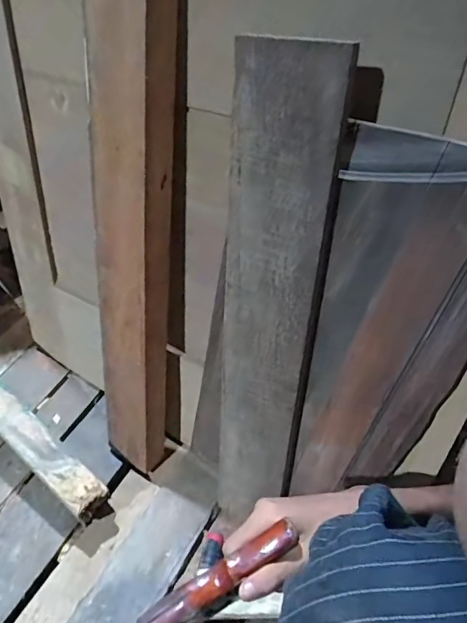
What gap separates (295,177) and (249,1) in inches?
6.23

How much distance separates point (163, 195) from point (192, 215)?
0.048 metres

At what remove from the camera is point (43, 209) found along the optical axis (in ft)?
2.424

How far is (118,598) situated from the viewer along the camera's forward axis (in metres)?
0.650

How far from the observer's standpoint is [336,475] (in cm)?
58.0

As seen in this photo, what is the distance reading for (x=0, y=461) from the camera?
807 millimetres

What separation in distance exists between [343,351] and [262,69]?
0.928ft

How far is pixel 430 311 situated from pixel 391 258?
2.46 inches

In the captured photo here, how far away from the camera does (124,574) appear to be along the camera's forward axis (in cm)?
67.3

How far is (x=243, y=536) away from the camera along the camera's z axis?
38.8 cm

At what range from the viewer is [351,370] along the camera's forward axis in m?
0.494

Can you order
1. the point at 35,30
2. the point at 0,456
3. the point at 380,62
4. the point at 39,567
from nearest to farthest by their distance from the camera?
the point at 380,62 → the point at 35,30 → the point at 39,567 → the point at 0,456

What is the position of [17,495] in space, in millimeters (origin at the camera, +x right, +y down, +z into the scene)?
(-368, 314, 774)

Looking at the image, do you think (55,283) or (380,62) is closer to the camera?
(380,62)

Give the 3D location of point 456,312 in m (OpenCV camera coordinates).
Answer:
(0.201, 0.001, 0.410)

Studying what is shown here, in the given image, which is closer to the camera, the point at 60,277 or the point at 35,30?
the point at 35,30

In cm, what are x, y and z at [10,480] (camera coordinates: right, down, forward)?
(-38.6, 29.4, 78.7)

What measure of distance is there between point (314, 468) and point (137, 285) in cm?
33.5

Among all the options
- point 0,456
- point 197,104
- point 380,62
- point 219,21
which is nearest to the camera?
point 380,62

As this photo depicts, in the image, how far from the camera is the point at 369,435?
1.700ft

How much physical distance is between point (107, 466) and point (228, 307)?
45.7cm

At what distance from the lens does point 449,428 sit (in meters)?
0.479
